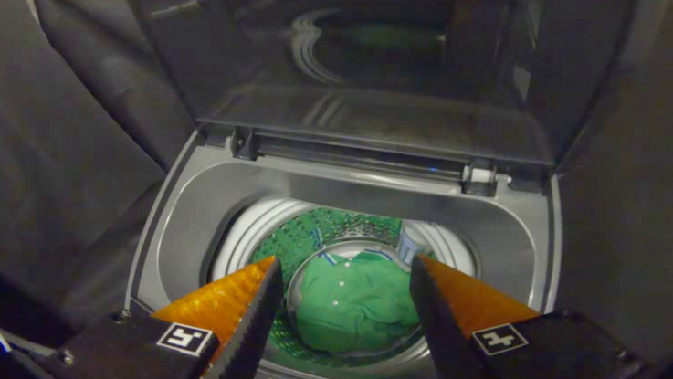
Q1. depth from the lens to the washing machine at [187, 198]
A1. around 269 mm

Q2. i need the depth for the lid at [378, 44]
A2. around 164 mm

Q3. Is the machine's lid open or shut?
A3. The lid is open.

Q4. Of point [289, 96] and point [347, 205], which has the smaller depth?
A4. point [289, 96]

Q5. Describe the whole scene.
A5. A gripper with two orange-and-black fingers is held over an open top-loading washing machine. Green fabric lies inside the round drum, and the dark, glossy lid is raised behind it. The surroundings are dim, with dark material on the left side.

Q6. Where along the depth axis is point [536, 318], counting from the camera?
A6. around 74 mm

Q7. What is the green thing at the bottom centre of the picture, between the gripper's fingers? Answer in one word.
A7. Clothing

